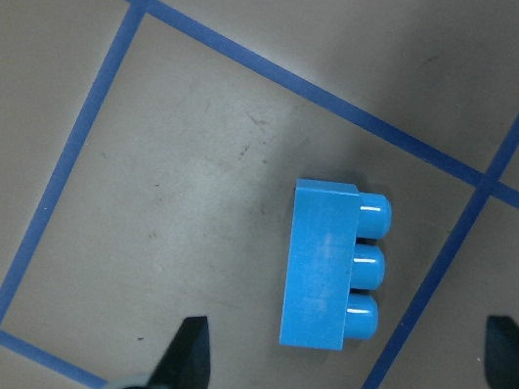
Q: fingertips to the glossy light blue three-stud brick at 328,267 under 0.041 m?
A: No.
